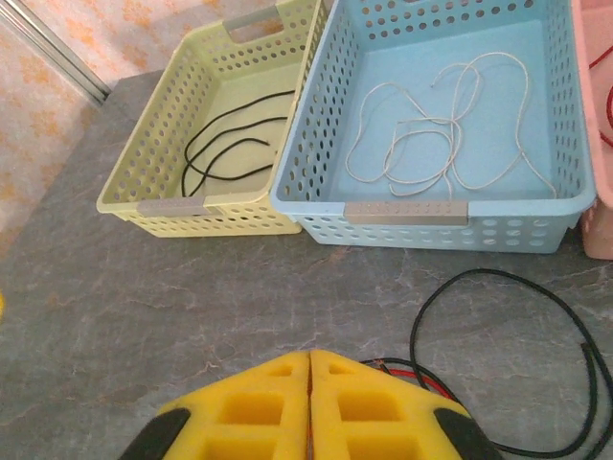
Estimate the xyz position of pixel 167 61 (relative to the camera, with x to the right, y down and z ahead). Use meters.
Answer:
(-0.254, -0.292, 0.659)

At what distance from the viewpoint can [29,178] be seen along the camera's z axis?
26.08 inches

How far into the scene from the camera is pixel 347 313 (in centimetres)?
30.9

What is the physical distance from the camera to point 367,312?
0.303m

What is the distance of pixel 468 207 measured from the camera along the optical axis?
8.79 inches

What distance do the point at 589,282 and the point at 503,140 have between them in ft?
0.454

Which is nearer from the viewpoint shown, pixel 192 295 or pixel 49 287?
pixel 192 295

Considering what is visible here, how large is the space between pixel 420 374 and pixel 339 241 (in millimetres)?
126

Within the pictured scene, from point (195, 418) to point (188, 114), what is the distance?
0.496m

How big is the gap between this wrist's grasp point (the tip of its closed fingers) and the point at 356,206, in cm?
17.2

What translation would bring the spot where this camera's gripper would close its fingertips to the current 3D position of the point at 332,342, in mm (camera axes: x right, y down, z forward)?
(18, 58, 208)

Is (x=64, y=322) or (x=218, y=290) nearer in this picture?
(x=218, y=290)

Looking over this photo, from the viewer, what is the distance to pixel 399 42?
1.444 ft

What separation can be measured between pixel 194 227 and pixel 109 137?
350 mm

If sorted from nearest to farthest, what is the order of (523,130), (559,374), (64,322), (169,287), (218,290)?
1. (559,374)
2. (523,130)
3. (218,290)
4. (169,287)
5. (64,322)

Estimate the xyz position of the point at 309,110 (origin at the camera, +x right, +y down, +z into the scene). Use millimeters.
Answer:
(0, -106, 342)

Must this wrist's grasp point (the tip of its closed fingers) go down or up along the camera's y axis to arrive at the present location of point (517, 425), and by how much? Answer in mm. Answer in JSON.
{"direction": "down", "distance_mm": 88}

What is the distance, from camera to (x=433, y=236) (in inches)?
11.04

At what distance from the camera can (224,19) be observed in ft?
1.581

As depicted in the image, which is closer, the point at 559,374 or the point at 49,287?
the point at 559,374

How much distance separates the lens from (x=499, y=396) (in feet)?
0.791

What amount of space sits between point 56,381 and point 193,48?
0.442 metres

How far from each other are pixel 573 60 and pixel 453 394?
0.782 feet

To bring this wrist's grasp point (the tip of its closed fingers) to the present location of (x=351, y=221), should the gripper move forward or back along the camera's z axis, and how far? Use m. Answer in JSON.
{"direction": "forward", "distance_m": 0.169}

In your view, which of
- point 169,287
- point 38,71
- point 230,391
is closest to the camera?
point 230,391

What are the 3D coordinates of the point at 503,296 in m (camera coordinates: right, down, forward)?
(0.140, 0.050, 0.270)

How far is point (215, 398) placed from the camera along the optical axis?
0.220 feet
